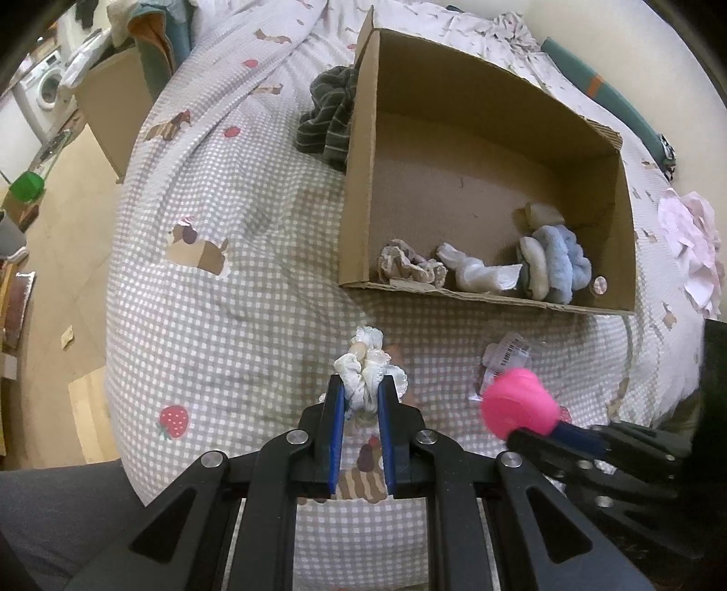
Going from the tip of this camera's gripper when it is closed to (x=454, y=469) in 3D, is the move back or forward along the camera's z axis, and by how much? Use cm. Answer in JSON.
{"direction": "back", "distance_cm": 6.6}

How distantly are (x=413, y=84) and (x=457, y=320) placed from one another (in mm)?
204

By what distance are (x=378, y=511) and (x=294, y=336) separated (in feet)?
0.44

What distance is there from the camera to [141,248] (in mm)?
196

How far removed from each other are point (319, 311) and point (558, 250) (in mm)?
221

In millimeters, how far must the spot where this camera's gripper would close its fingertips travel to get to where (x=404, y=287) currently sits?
51

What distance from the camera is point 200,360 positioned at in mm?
178

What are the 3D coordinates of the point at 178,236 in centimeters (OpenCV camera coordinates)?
(-16.1, -6.5, 20.4)

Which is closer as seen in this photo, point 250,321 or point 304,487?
point 304,487

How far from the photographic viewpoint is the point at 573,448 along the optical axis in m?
0.11

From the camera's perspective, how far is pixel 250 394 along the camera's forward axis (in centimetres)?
18.0

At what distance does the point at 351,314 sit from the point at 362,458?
0.10 metres

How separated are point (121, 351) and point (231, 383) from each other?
10.6 cm

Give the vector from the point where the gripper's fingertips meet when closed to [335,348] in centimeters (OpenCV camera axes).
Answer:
(-1.7, -0.9, 5.7)

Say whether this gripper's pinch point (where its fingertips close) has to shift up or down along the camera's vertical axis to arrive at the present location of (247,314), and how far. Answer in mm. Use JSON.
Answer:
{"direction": "up", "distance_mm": 31}

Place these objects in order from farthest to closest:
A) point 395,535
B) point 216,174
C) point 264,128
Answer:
1. point 264,128
2. point 216,174
3. point 395,535

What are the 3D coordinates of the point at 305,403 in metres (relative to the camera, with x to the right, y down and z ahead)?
(-0.037, 0.064, 0.181)

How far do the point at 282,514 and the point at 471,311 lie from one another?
0.658ft

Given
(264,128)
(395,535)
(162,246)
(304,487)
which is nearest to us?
(304,487)

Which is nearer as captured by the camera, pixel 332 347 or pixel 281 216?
pixel 332 347

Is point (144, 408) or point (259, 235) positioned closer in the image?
point (144, 408)

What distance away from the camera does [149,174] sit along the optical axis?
23.0 centimetres

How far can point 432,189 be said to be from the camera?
0.24m

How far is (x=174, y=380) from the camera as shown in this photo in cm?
16.7

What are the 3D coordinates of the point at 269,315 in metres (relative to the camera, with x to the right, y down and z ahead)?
(-0.064, 0.004, 0.191)

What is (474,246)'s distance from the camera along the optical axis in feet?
0.80

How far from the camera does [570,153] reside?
216 mm
